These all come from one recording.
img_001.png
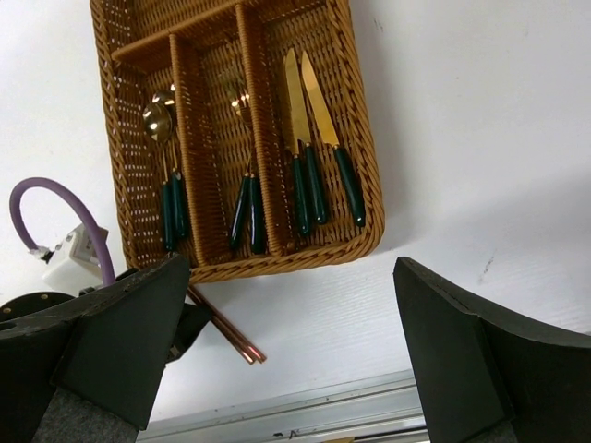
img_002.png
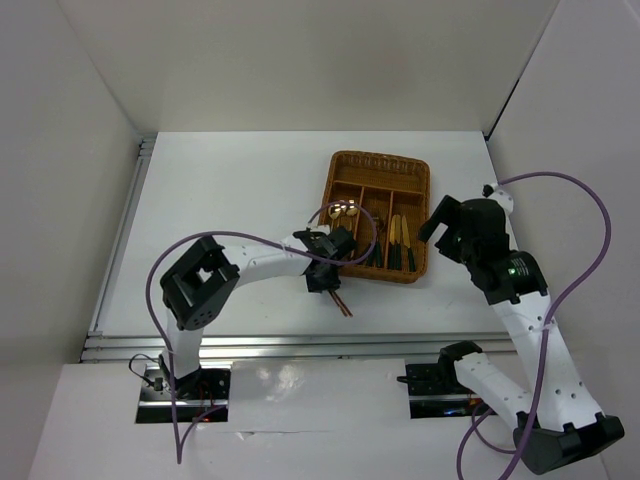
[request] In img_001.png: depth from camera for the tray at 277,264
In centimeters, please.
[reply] 33.7 centimeters
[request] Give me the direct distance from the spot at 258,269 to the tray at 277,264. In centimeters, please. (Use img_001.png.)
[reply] 2.1 centimeters
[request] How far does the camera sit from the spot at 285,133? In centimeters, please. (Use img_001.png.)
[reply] 38.7 centimeters
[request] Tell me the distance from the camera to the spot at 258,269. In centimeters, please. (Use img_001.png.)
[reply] 34.4 centimeters
